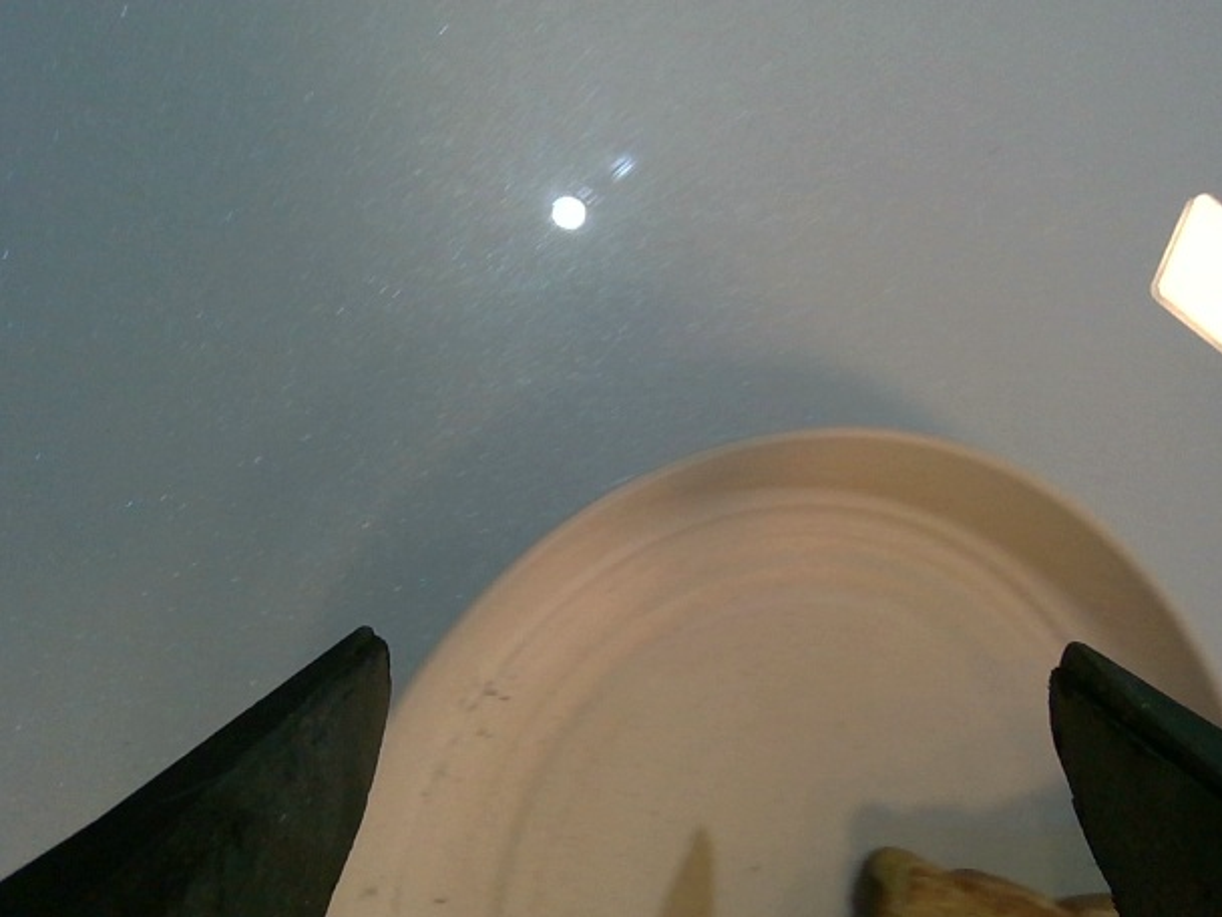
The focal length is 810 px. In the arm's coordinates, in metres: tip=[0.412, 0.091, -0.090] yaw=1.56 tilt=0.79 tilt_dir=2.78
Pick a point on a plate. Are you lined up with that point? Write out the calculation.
Plate: pixel (766, 668)
Where the gripper would land if it went straight down: (559, 659)
Error right in the image ≈ 0.050 m
Error up in the image ≈ -0.001 m
Image right, in the arm's axes = (cos(yaw), sin(yaw)) = (cos(1.56), sin(1.56)) = (0.011, 1.000)
Image up, in the arm's axes = (-sin(yaw), cos(yaw)) = (-1.000, 0.011)
Move = error right × image right + error up × image up = 0.050 × (0.011, 1.000) + (-0.001) × (-1.000, 0.011) = (0.002, 0.050) m
New position = tip + move = (0.412, 0.091) + (0.002, 0.050) = (0.414, 0.141) m
Distance to move = √(0.002² + 0.050²) = 0.050 m
Lined up (within 0.02 m)? 0.050 ≥ 0.02, so no
